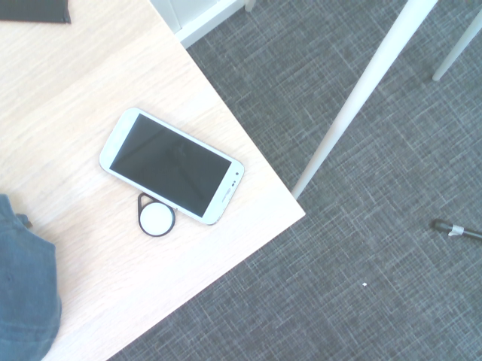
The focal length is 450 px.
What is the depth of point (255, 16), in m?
1.23
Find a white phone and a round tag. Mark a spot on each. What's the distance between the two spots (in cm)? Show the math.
White phone: pixel (172, 166), depth ≈ 43.5 cm
Round tag: pixel (157, 218), depth ≈ 44.1 cm
Offset in the image plane ≈ 5.2 cm
Depth offset = 44.1 - 43.5 = 0.6 cm
Distance = √(offset in the image plane² + depth offset²) = √(5.2² + 0.6²) = 5.2 cm
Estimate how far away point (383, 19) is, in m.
1.23
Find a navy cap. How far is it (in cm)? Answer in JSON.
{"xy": [22, 301], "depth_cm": 37.1}
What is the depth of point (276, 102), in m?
1.22
